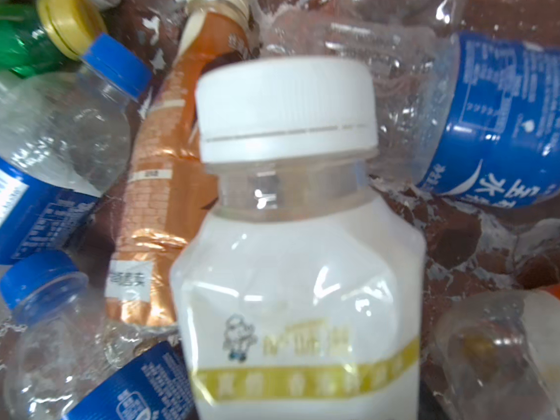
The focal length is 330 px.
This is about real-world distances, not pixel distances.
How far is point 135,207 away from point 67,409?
0.253 feet

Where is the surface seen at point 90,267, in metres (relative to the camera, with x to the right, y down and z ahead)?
(-0.108, 0.030, 0.207)

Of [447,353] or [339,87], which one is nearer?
[339,87]

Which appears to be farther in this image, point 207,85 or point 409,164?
point 409,164

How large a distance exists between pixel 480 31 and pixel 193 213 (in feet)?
0.568

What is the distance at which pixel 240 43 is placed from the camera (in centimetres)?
16.8

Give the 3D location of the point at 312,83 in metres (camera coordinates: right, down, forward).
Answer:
(0.006, -0.022, 0.060)

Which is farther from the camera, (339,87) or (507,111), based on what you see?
(507,111)

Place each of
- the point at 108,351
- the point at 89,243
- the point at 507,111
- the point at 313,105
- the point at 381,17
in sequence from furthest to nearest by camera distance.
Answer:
1. the point at 89,243
2. the point at 108,351
3. the point at 381,17
4. the point at 507,111
5. the point at 313,105

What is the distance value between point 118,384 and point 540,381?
0.507 feet

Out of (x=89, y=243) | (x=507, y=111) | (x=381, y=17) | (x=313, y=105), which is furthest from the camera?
(x=89, y=243)

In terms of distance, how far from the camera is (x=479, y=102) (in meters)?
0.107

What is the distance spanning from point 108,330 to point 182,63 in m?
0.118

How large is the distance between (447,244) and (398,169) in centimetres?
6.1

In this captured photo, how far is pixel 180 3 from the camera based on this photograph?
0.640 ft

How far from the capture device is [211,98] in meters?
0.064

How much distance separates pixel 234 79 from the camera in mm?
61

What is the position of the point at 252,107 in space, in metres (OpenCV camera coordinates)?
(-0.005, -0.017, 0.061)

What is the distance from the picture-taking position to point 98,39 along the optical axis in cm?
17.4

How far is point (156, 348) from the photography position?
157 mm

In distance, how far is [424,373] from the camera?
6.48 inches

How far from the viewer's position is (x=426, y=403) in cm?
7.3

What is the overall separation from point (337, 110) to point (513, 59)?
0.092 meters
